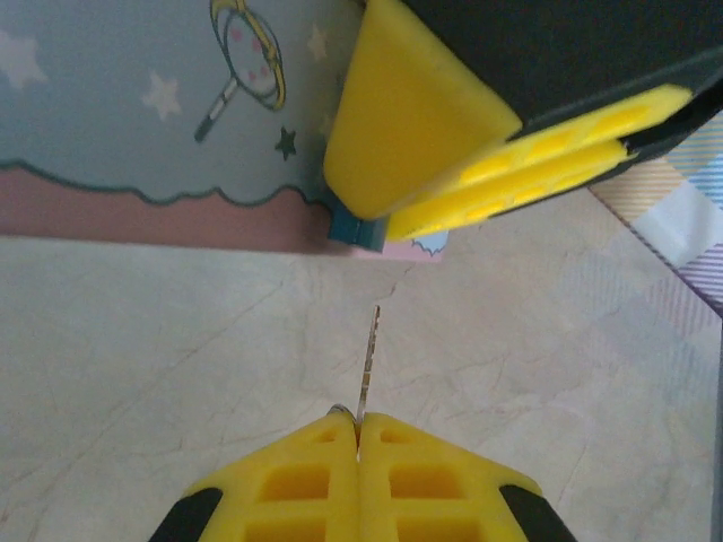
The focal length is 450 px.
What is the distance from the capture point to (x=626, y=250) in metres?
0.523

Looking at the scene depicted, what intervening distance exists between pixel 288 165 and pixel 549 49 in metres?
0.052

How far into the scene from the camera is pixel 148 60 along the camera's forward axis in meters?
0.065

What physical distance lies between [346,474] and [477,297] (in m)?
0.256

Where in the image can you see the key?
(369,359)

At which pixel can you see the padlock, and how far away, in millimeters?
(353,230), 99 millimeters

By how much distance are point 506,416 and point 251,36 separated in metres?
0.236

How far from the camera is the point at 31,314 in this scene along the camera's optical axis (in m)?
0.160

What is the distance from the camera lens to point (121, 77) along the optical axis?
63mm

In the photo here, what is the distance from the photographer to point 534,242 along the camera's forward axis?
0.407 meters

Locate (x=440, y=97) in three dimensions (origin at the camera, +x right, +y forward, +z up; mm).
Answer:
(13, 70, 28)

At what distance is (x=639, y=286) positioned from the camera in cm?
47.1

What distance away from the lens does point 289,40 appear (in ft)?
0.276

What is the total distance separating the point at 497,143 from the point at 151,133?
0.177 ft

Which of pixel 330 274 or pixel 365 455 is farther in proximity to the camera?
pixel 330 274

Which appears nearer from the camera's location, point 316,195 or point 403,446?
point 403,446

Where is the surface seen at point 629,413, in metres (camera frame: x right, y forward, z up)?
(0.196, 0.312, -0.101)

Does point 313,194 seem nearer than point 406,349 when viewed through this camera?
Yes

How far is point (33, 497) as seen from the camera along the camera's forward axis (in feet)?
0.427
